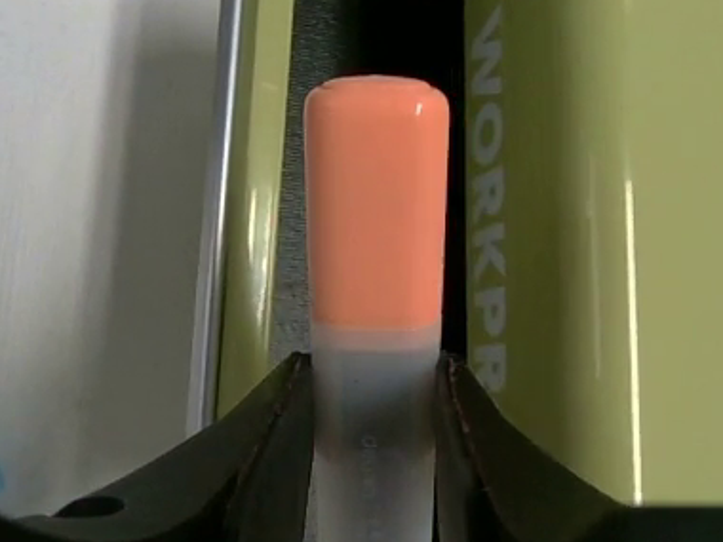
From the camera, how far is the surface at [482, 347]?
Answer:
Maybe 210 mm.
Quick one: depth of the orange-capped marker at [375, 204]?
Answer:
The camera is 122 mm from the orange-capped marker at [375, 204].
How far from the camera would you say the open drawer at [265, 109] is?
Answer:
Its depth is about 210 mm.
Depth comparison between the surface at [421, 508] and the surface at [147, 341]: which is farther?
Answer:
The surface at [147, 341] is more distant.
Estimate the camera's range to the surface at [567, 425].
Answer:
Maybe 174 mm.
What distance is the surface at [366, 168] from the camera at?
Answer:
120 mm from the camera.
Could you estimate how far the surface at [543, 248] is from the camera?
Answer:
I'd estimate 187 mm.
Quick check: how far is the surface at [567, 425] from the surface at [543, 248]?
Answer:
Around 44 mm, point to point.
